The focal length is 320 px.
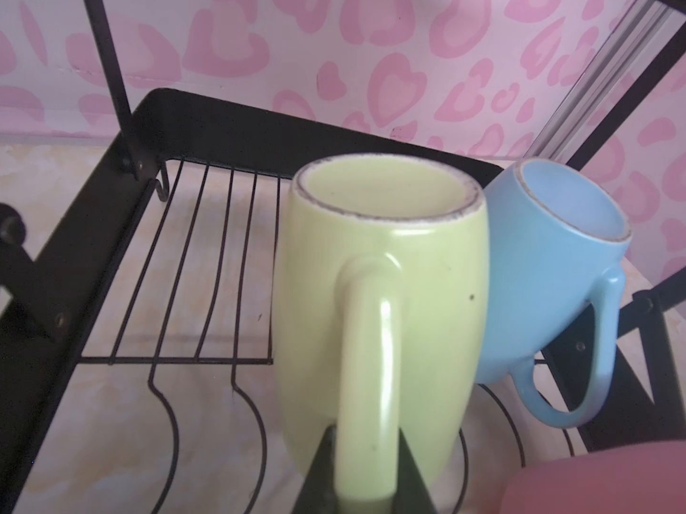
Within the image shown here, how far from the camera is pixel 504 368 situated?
174 millimetres

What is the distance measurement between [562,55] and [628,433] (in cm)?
43.1

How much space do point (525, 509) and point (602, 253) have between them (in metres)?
0.11

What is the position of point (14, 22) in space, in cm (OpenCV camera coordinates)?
(-22.5, -15.2, 23.6)

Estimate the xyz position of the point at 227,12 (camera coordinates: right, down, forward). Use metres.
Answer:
(-0.092, -0.185, 0.267)

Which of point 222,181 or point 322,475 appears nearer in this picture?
point 322,475

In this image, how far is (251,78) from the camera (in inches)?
12.10

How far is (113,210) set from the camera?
0.574 feet

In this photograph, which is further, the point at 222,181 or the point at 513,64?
the point at 513,64

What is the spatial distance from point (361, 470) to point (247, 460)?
0.367ft

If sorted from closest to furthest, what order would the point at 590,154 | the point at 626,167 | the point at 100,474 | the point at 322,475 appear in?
1. the point at 322,475
2. the point at 100,474
3. the point at 590,154
4. the point at 626,167

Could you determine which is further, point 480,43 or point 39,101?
point 480,43

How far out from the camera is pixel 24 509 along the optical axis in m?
0.13

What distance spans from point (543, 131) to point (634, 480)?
0.51 metres

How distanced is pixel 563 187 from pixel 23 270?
20.8cm

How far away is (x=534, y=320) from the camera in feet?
0.47

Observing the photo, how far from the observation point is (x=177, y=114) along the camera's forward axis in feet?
0.74

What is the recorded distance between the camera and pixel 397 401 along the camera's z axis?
0.07 m

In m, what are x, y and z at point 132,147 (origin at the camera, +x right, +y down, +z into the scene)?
(-0.113, -0.055, 0.181)

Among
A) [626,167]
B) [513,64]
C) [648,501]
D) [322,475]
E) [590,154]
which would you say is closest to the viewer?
[322,475]

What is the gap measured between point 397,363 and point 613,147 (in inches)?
21.68

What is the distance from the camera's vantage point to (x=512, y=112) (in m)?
0.44

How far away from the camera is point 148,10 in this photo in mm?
252
